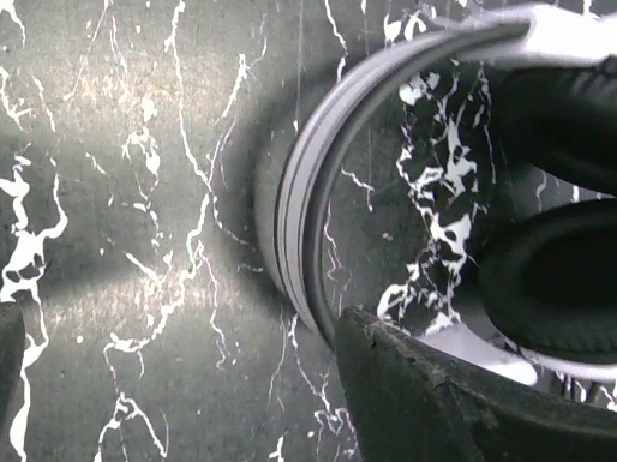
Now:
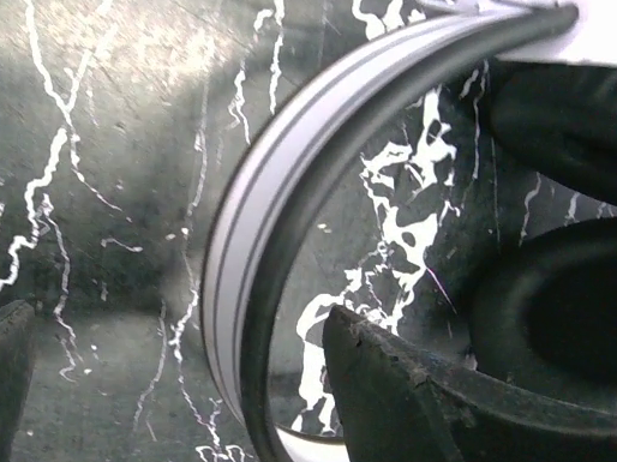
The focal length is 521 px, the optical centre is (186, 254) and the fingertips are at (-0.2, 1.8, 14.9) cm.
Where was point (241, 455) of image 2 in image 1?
[347, 416]
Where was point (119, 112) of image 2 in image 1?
[240, 176]
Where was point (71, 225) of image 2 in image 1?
[216, 259]
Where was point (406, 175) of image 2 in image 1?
[442, 189]
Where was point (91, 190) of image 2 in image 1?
[228, 233]
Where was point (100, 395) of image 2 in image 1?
[244, 379]
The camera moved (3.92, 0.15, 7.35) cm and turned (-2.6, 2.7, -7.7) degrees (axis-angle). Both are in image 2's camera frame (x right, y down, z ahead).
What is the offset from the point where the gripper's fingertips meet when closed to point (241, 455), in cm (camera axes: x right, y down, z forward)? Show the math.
Match in image 1: (347, 416)
Lens distortion: small
With the camera's turn undone = (347, 416) rotated by (2.6, -2.7, 7.7) degrees = (298, 407)
Parallax in x = 298 - 241 = 57 px
Pixels from centre = 298 - 186 = 112 px
Depth = (focal length · move right - pixels from centre · move ahead) / parallax = (521 · 3.92 - 112 · 7.35) / 57 = (2042.32 - 823.2) / 57 = 1219.12 / 57 = 21.4 cm
Right of the camera = (x - centre x) · depth / focal length = (241 - 186) · 21.4 / 521 = 2.3 cm
Down from the camera = (y - centre y) · depth / focal length = (455 - 254) · 21.4 / 521 = 8.3 cm
Offset = (right, down, depth) - fingertips = (2.3, 8.3, 21.4) - (-0.2, 1.8, 14.9) = (2.5, 6.5, 6.5) cm
Is that point where the fingertips would close? no
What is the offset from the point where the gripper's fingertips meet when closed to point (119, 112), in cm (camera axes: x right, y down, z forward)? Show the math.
Match in image 1: (240, 176)
Lens distortion: small
With the camera's turn undone = (240, 176) rotated by (2.6, -2.7, 7.7) degrees = (227, 158)
Parallax in x = 227 - 119 = 108 px
Pixels from centre = 227 - 186 = 41 px
Depth = (focal length · move right - pixels from centre · move ahead) / parallax = (521 · 3.92 - 41 · 7.35) / 108 = (2042.32 - 301.35) / 108 = 1740.97 / 108 = 16.1 cm
Right of the camera = (x - centre x) · depth / focal length = (119 - 186) · 16.1 / 521 = -2.1 cm
Down from the camera = (y - centre y) · depth / focal length = (112 - 254) · 16.1 / 521 = -4.4 cm
Offset = (right, down, depth) - fingertips = (-2.1, -4.4, 16.1) - (-0.2, 1.8, 14.9) = (-1.9, -6.2, 1.2) cm
Is that point where the fingertips would close? no
